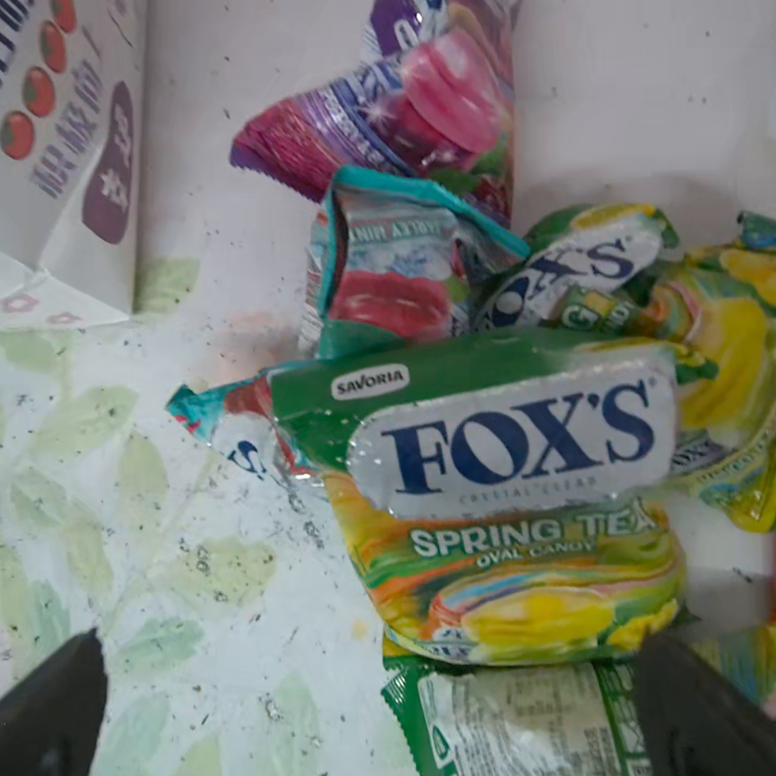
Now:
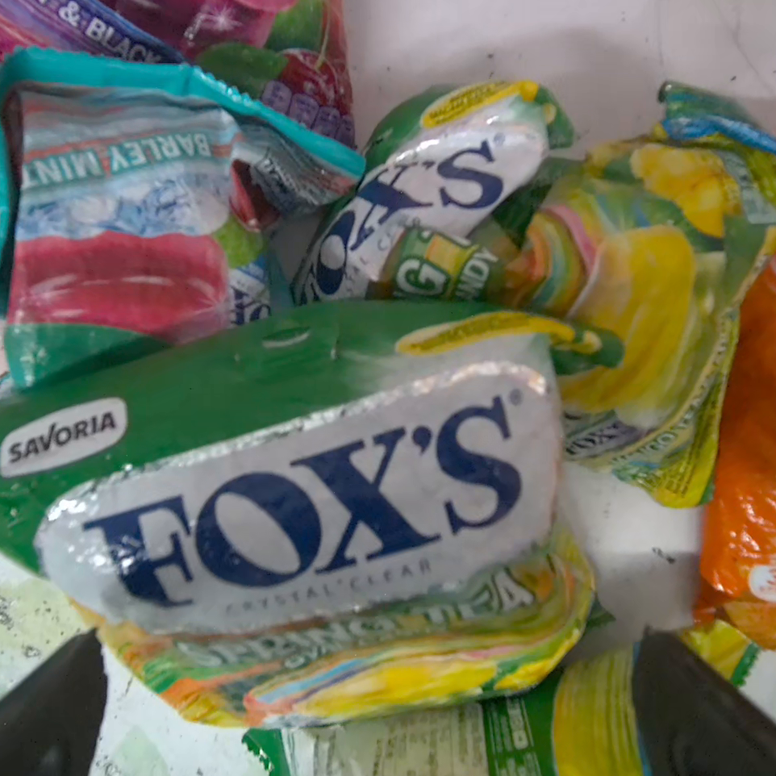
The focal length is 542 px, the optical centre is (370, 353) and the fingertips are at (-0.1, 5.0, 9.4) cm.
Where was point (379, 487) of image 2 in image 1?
[566, 427]
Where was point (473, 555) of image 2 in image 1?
[622, 478]
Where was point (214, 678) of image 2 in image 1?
[418, 576]
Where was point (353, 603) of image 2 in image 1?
[542, 503]
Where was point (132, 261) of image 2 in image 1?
[401, 291]
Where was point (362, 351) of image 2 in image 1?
[553, 349]
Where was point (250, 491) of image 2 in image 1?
[485, 422]
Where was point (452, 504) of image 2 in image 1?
[610, 443]
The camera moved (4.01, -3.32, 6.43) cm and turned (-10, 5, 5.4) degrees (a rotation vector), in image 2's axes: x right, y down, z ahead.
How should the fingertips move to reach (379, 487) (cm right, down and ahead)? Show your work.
Same point in image 1: (566, 427)
Lens distortion: small
Corrected for the turn = (566, 427) rotated by (10, -5, -5.4) degrees = (515, 315)
Shift in y = 315 - 487 = -172 px
Pixels from centre = 315 - 353 = -38 px
Depth = (focal length · move down - pixels from centre · move ahead) / shift = (542 · (-3.32) - (-38) · 6.43) / (-172) = (-1799.44 - (-244.34)) / (-172) = -1555.1 / (-172) = 9.0 cm
Right of the camera = (x - centre x) · depth / focal length = (379 - 370) · 9.0 / 542 = 0.1 cm
Down from the camera = (y - centre y) · depth / focal length = (487 - 353) · 9.0 / 542 = 2.2 cm
From the fingertips = (right, down, depth) - fingertips = (0.1, 2.2, 9.0) - (-0.1, 5.0, 9.4) = (0.2, -2.8, -0.4) cm
Between the fingers? no
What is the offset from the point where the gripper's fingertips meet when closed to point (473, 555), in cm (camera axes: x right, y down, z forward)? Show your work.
Same point in image 1: (622, 478)
Lens distortion: small
Corrected for the turn = (622, 478) rotated by (10, -5, -5.4) degrees = (568, 358)
Shift in y = 358 - 555 = -197 px
Pixels from centre = 358 - 353 = 5 px
Depth = (focal length · move down - pixels from centre · move ahead) / shift = (542 · (-3.32) - 5 · 6.43) / (-197) = (-1799.44 - 32.15) / (-197) = -1831.59 / (-197) = 9.3 cm
Right of the camera ≈ 1.8 cm
Down from the camera ≈ 3.2 cm
From the fingertips = (right, down, depth) - fingertips = (1.8, 3.2, 9.3) - (-0.1, 5.0, 9.4) = (1.9, -1.8, -0.1) cm
Between the fingers? maybe
